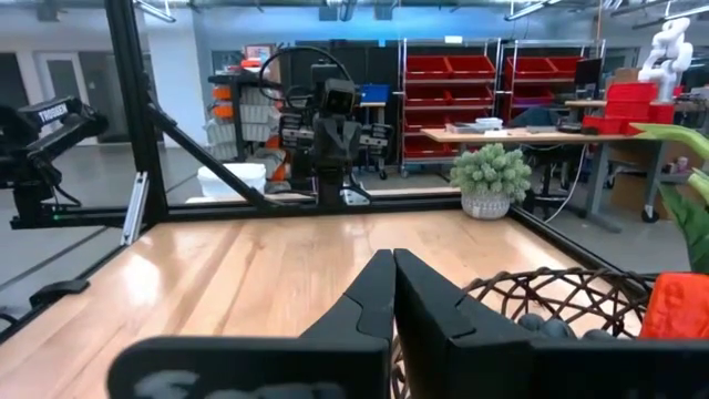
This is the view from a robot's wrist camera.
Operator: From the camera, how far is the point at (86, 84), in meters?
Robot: 4.751 m
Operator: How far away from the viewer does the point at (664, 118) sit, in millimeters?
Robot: 2538 mm
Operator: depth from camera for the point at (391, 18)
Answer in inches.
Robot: 193.3 in
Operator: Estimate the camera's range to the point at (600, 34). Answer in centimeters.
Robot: 479.5 cm
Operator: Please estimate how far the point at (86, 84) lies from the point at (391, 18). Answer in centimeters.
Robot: 421.6 cm
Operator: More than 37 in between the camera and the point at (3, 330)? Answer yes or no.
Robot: no
